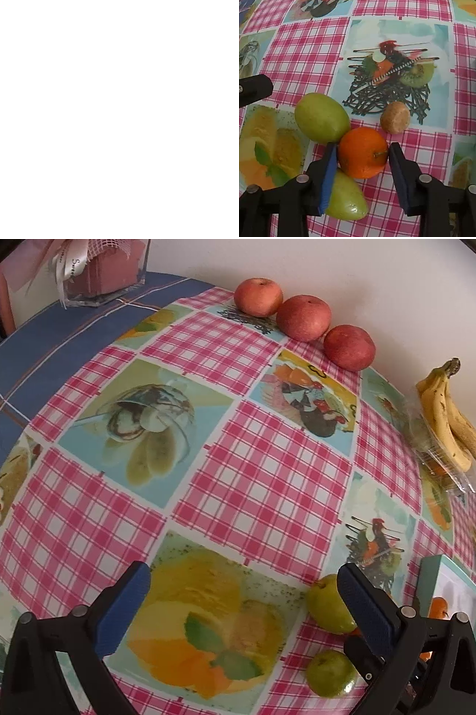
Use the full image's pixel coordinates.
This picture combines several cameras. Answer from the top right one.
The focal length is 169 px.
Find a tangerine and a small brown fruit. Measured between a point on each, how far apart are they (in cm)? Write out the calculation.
Tangerine: pixel (363, 153), depth: about 11.0 cm
Small brown fruit: pixel (395, 117), depth: about 12.5 cm
Difference in the image plane: about 3.3 cm
Depth difference = 12.5 - 11.0 = 1.5 cm
Straight-line distance = sqrt(difference in the image plane^2 + depth difference^2) = sqrt(3.3^2 + 1.5^2) = 3.6 cm
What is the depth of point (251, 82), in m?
0.097
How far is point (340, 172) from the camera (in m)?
0.117
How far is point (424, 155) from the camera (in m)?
0.131
